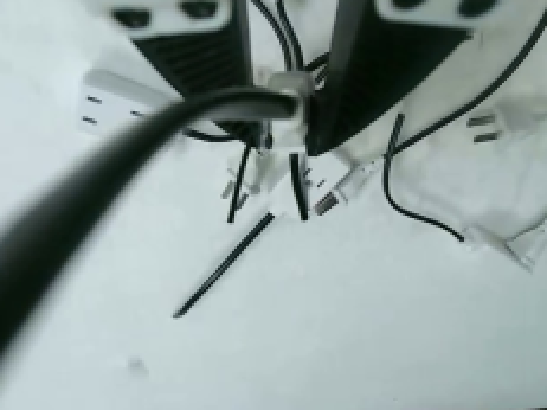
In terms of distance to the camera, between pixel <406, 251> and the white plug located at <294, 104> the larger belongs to pixel <406, 251>.
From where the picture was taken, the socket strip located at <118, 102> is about 0.21 metres away.
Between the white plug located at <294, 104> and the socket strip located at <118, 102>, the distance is 0.13 metres.
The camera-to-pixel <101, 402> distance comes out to 0.35 metres.
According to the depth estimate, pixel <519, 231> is 0.30 metres from the camera.
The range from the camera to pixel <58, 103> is 0.23 metres.
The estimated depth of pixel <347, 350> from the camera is 0.35 metres.
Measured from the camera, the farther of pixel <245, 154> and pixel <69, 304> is pixel <69, 304>.
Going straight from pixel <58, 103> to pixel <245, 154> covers 0.10 metres.
